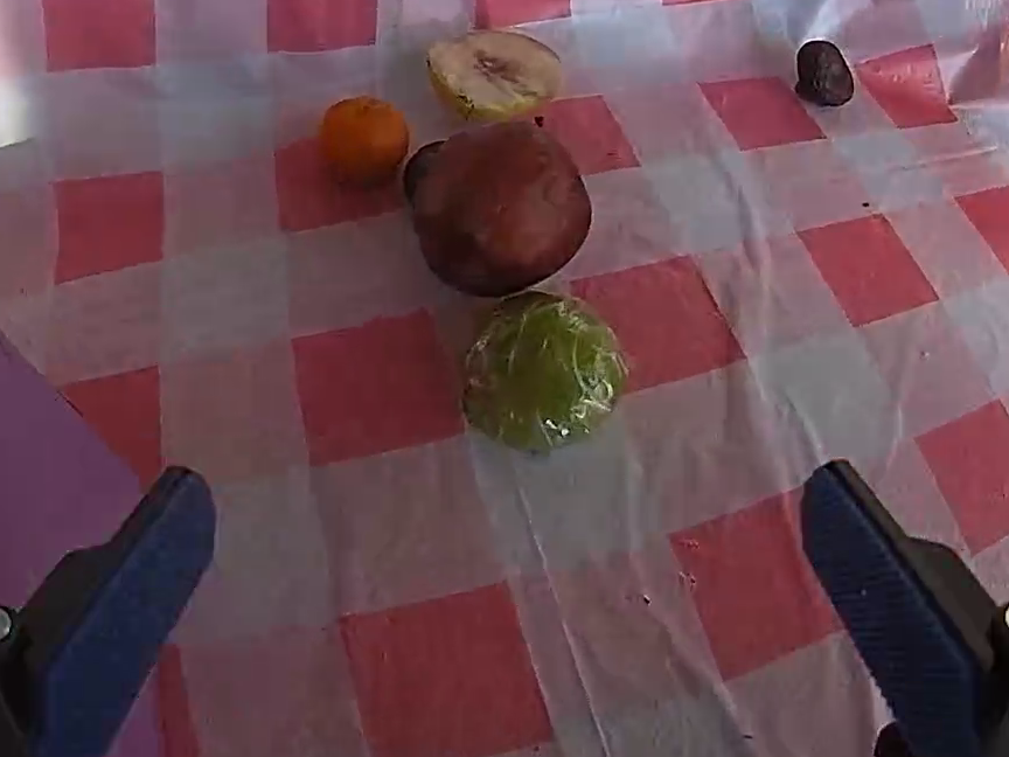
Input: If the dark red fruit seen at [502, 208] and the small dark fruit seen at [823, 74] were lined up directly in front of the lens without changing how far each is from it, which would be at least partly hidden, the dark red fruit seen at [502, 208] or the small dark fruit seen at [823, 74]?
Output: the small dark fruit
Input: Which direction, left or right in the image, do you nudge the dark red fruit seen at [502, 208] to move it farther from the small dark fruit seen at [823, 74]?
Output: left
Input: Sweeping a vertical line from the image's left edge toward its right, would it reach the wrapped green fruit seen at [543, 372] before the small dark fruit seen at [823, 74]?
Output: yes
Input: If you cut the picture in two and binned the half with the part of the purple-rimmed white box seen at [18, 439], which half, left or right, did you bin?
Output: left
